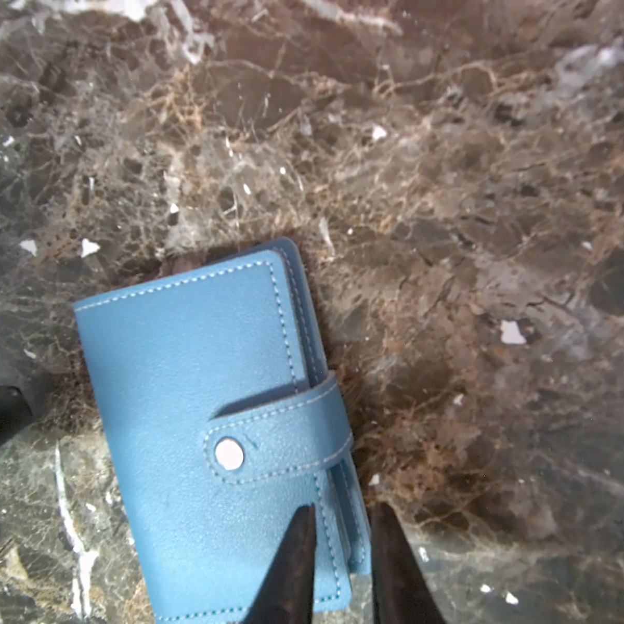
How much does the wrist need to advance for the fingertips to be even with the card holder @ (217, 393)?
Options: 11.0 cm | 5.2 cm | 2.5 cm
2.5 cm
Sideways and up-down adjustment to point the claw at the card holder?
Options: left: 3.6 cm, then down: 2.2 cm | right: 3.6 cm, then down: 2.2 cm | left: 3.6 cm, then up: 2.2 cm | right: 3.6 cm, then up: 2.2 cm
left: 3.6 cm, then up: 2.2 cm
